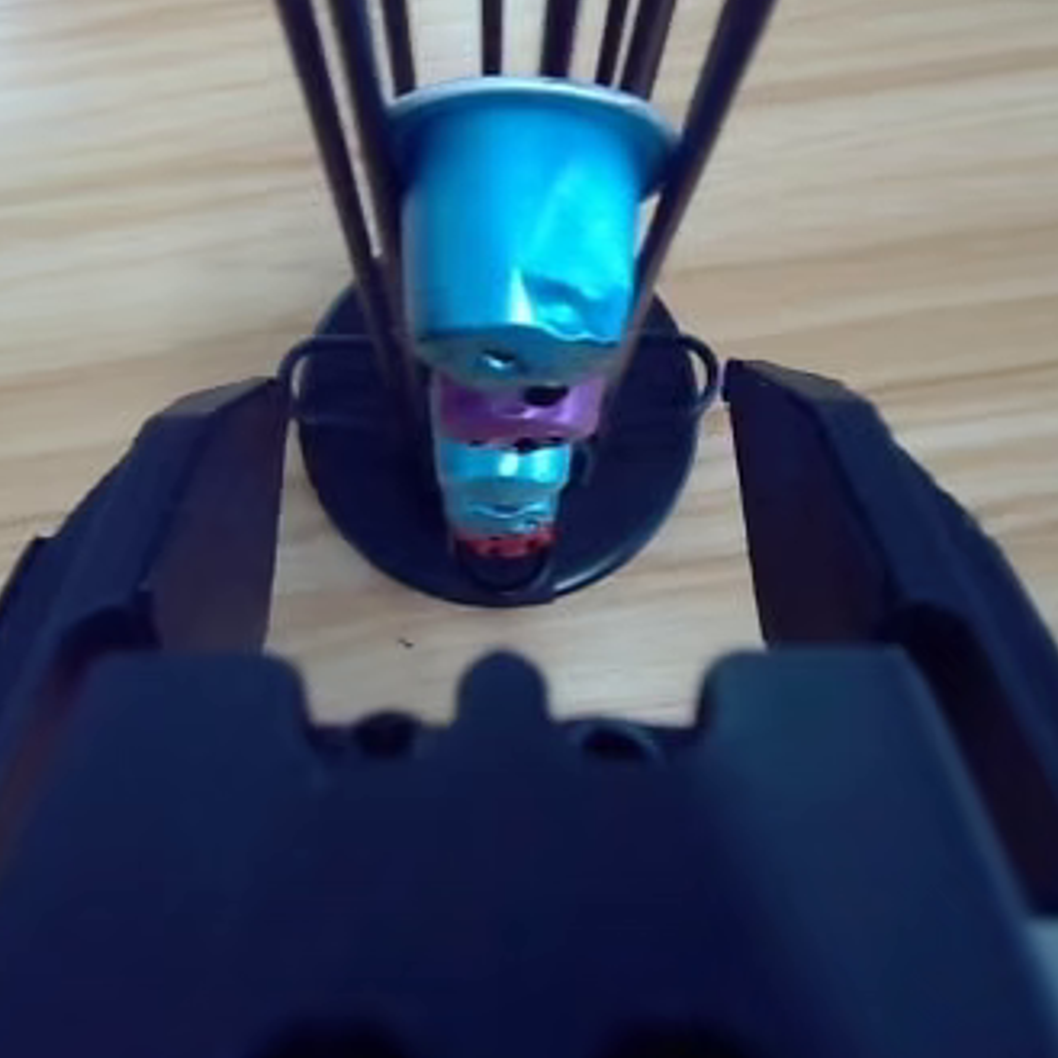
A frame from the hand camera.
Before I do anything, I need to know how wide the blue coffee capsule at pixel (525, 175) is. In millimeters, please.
I'd put it at 25 mm.
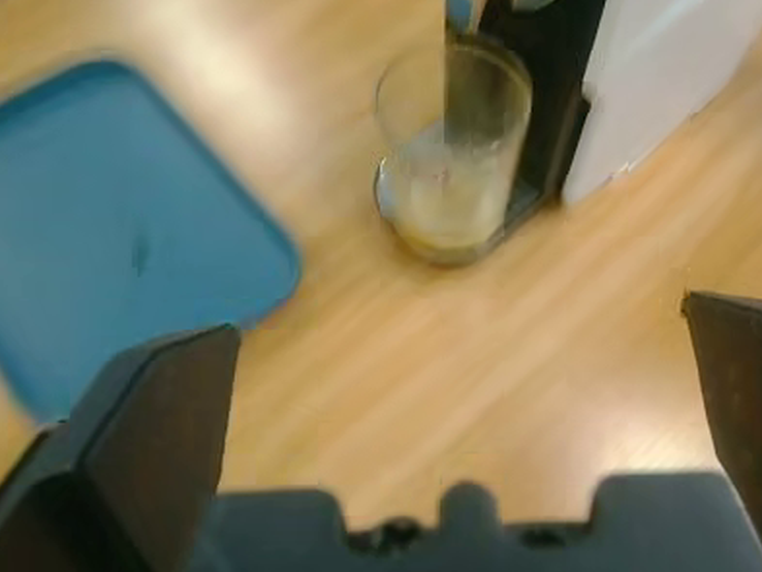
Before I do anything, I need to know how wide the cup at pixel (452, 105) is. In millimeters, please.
I'd put it at 59 mm.
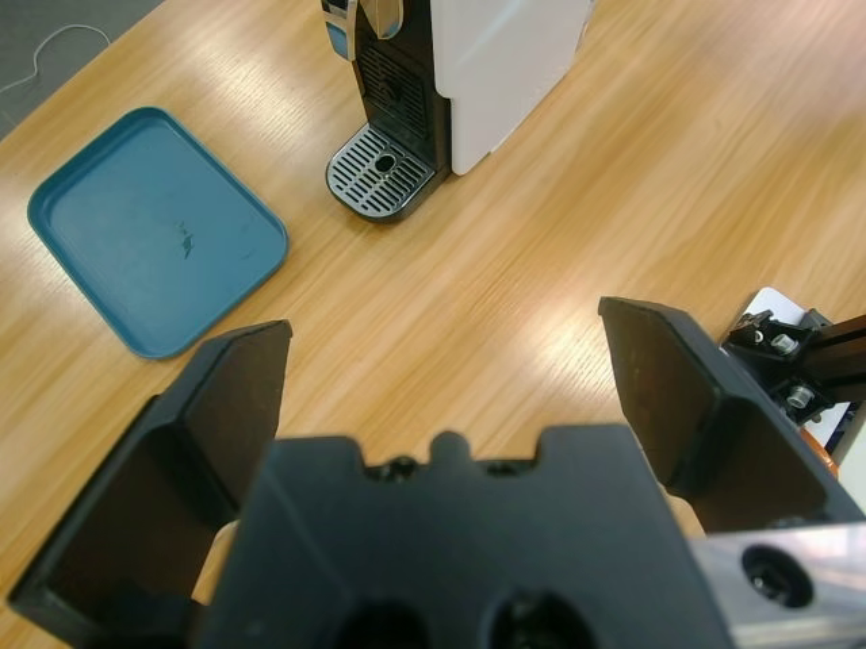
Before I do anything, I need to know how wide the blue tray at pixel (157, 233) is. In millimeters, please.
I'd put it at 172 mm.
